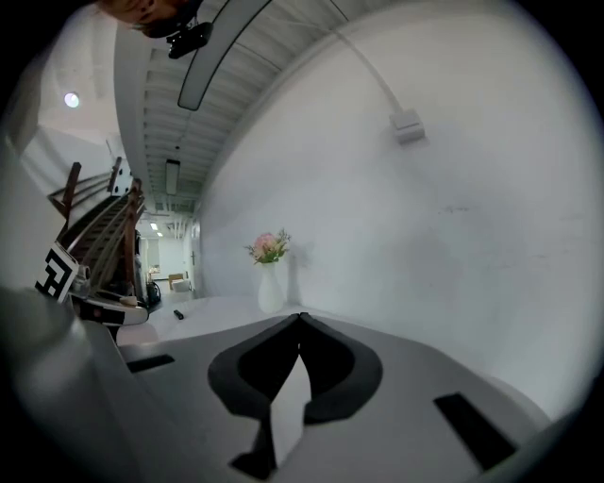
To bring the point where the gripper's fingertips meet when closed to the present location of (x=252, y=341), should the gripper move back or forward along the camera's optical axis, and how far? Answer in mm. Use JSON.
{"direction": "back", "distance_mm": 38}

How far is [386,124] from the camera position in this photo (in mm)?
341

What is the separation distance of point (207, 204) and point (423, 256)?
251.8 cm

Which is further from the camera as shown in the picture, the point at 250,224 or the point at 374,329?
the point at 250,224

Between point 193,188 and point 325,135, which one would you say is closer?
point 325,135

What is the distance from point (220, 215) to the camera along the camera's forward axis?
4.558 feet

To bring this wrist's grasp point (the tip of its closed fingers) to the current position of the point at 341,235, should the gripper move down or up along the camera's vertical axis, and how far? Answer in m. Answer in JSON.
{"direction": "up", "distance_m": 0.079}

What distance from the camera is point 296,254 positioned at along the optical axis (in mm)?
613

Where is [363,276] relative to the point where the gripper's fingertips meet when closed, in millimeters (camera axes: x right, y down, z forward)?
(199, 52, 307)

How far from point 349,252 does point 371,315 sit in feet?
0.696

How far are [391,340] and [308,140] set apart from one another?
0.799 meters

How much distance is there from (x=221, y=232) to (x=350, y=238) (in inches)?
52.13

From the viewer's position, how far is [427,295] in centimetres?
28.7

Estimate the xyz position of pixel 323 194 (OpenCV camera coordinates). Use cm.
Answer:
(8.1, -18.3, 51.9)

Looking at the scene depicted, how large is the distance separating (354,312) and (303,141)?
29.14 inches

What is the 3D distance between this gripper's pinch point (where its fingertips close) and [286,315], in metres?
0.442

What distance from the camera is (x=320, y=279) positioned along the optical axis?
1.724ft

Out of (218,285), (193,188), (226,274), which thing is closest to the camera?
(226,274)

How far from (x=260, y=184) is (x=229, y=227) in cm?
55.9

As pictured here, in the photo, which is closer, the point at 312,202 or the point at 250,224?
the point at 312,202

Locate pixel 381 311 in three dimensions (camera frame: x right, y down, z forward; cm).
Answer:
(23.7, 20.5, 36.7)

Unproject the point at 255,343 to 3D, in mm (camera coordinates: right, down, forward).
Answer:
(-26, 56, 67)

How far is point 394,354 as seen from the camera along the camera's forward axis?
9.03 inches

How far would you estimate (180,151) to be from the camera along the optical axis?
1514 millimetres

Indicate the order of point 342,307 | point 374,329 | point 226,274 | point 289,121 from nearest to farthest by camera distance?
1. point 374,329
2. point 342,307
3. point 289,121
4. point 226,274

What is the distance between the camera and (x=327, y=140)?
1.636ft

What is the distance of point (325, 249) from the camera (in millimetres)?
515
